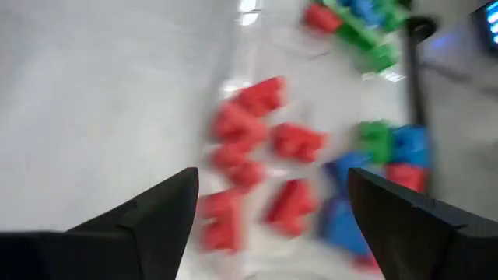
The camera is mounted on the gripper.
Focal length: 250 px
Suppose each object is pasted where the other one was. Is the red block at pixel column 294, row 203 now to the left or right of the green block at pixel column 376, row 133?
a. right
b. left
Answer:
a. right
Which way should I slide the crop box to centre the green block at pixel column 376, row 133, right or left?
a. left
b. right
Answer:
b. right
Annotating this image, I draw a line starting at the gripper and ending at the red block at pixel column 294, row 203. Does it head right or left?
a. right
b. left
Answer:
a. right
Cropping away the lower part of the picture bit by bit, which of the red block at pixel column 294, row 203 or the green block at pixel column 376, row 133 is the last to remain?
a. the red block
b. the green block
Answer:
b. the green block
